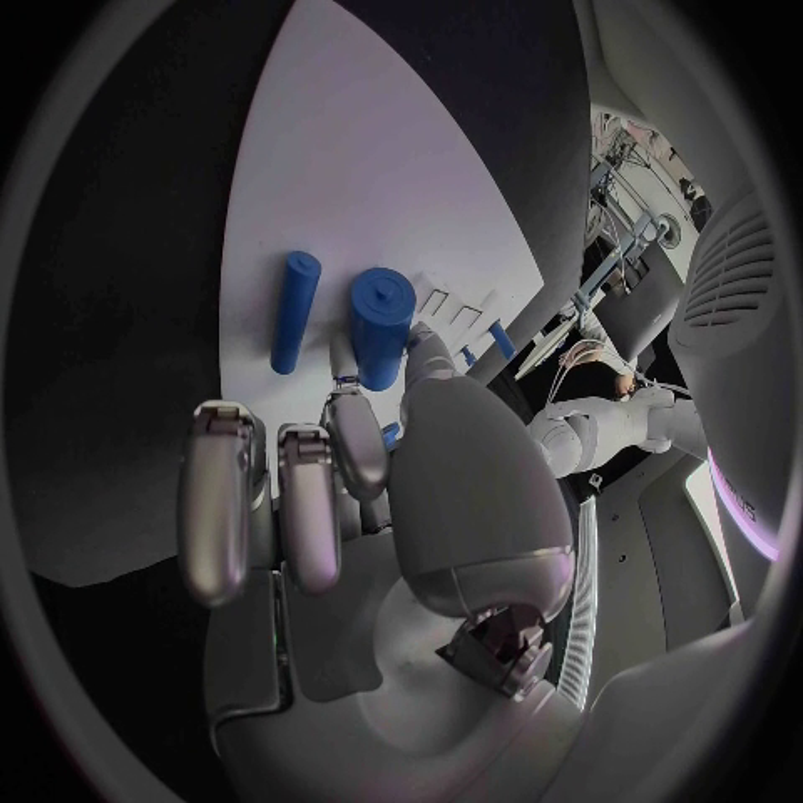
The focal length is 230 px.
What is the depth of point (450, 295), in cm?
14.9
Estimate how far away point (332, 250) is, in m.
0.09
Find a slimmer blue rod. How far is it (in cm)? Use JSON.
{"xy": [293, 311], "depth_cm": 8.5}
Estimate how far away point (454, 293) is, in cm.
15.2
